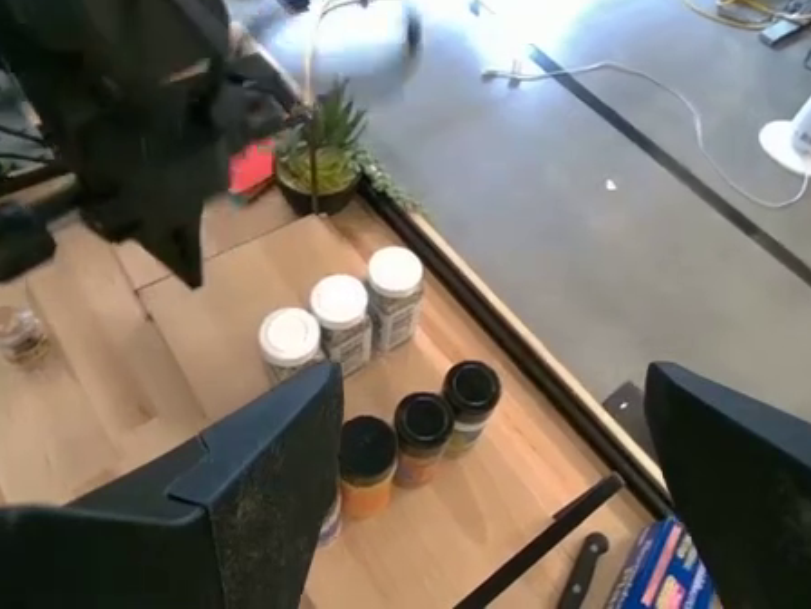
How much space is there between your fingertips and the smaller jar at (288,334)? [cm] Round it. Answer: The distance from the fingertips to the smaller jar at (288,334) is 36 cm.
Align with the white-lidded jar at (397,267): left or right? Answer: With the gripper as reference, the white-lidded jar at (397,267) sits to the left.
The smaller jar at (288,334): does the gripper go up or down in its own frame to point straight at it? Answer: In the end effector's frame, pointing straight at the smaller jar at (288,334) requires the gripper to move down.
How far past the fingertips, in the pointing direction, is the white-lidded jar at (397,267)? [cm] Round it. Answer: Looking down the gripper's axis, the fingertips are behind the white-lidded jar at (397,267) by 37 cm.
